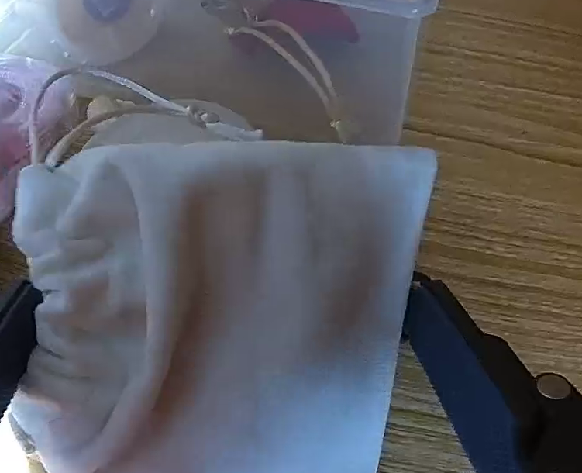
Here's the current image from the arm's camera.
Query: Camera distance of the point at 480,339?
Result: 3 in
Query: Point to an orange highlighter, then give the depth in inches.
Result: not in the image
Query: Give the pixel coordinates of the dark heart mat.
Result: dark heart mat not visible
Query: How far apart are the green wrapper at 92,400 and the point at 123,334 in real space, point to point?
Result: not in this picture
